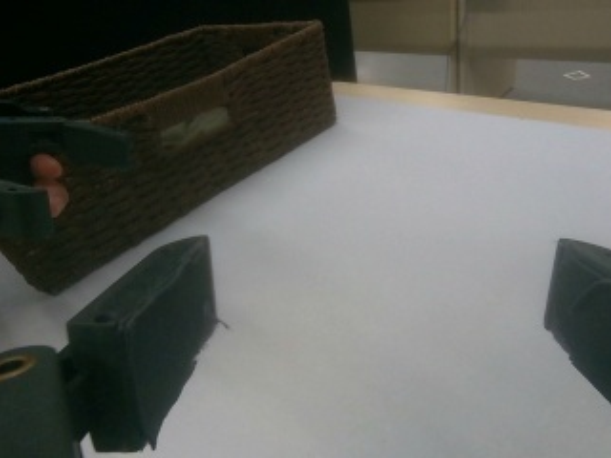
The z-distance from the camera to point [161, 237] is 41 cm.
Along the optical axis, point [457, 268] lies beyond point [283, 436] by 7 cm.
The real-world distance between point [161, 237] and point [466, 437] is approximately 32 cm.
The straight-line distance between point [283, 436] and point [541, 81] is 250 cm.
